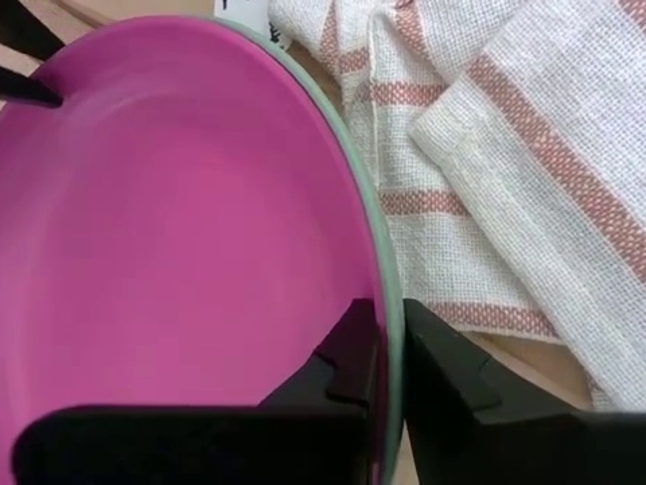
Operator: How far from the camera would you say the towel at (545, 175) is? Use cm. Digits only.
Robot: 11.2
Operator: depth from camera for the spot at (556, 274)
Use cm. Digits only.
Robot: 11.0
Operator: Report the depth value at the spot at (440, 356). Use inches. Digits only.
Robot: 2.8
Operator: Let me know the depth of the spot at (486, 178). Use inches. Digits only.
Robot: 4.8
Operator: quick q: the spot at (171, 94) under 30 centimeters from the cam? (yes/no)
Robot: yes
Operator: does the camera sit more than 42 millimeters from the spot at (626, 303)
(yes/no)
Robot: yes
